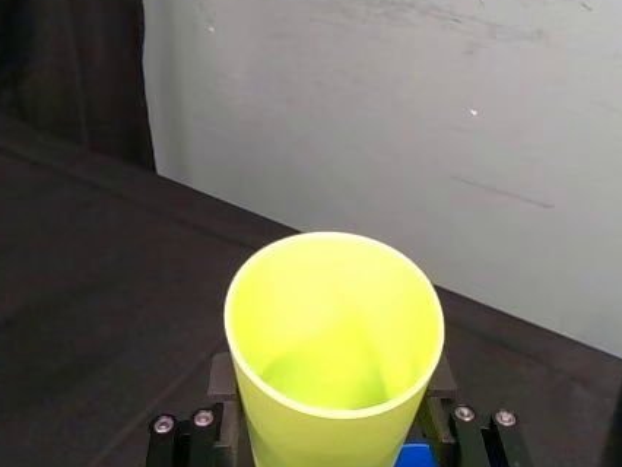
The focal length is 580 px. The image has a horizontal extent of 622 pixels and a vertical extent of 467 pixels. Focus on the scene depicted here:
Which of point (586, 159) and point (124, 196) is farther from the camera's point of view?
point (586, 159)

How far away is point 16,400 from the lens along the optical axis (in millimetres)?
365

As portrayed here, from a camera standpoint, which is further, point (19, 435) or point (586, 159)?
point (586, 159)

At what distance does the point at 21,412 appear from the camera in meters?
0.358

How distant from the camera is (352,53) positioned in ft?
2.311

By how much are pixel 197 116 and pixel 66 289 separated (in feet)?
1.702

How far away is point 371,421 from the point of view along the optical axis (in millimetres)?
144

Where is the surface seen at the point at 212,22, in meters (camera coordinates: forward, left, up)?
(0.807, 0.142, 0.305)

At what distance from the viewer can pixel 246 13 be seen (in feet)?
2.513

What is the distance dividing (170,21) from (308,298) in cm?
78.6

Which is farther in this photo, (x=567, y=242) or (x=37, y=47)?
(x=37, y=47)

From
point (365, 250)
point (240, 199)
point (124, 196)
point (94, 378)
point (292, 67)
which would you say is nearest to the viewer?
point (365, 250)

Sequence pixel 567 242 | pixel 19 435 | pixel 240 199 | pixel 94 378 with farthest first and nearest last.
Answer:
pixel 240 199 → pixel 567 242 → pixel 94 378 → pixel 19 435

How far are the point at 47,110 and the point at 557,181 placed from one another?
70.5 centimetres

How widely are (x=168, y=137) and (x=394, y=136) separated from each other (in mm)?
435

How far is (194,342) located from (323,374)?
0.239 metres

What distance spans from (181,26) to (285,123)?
8.74 inches

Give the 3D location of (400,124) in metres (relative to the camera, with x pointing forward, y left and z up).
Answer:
(0.713, -0.111, 0.136)

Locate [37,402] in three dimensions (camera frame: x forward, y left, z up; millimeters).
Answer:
(364, 174, -107)

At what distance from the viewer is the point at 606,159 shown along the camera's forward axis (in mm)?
594

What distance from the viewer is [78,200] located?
55.9 centimetres

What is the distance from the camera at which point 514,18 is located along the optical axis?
580 millimetres

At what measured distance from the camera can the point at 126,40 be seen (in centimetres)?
76.5
